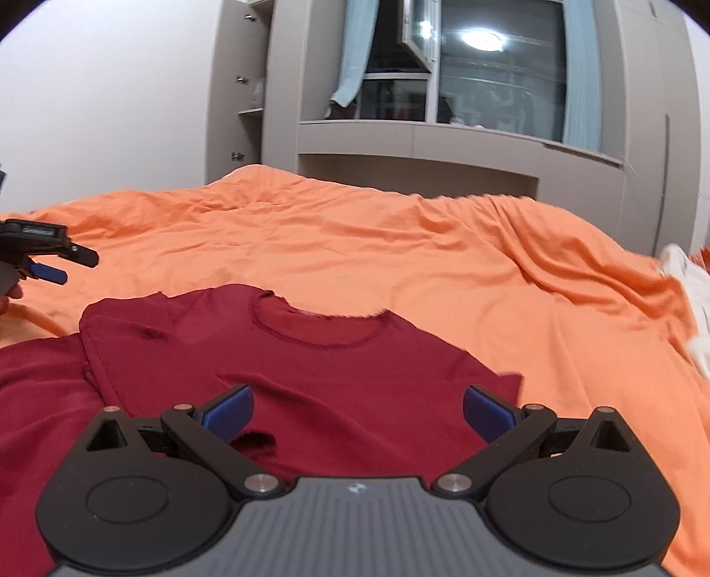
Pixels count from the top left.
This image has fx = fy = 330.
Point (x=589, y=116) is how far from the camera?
4.7 ft
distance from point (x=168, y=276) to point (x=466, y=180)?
5.3 ft
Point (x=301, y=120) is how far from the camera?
5.8 ft
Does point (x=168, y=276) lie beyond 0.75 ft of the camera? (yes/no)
yes
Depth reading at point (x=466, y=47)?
6.1 ft
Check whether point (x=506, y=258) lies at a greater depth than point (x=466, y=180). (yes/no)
no
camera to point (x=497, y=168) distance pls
4.7 ft
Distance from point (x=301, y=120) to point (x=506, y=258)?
5.4 ft
